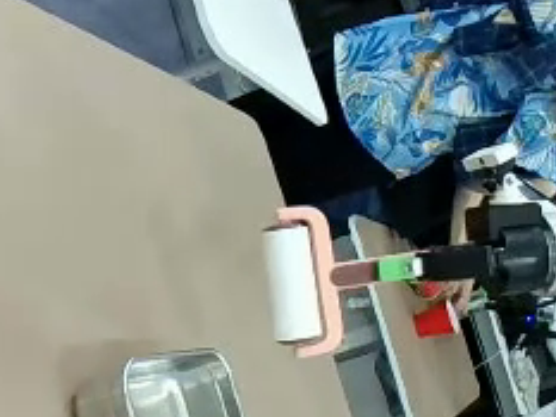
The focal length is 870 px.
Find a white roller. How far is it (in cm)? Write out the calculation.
Location: (285, 244)
Endpoints: (284, 226), (301, 342)
Apparent size = sqrt((301 - 284)**2 + (342 - 226)**2) = 117 px
Real size ~ 10.3 cm
Depth = focal length * real size / apparent size = 870 * 10.3 / 117 = 76.6 cm
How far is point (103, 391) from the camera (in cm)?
60.2
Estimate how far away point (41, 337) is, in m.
0.613
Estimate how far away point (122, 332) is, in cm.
71.9
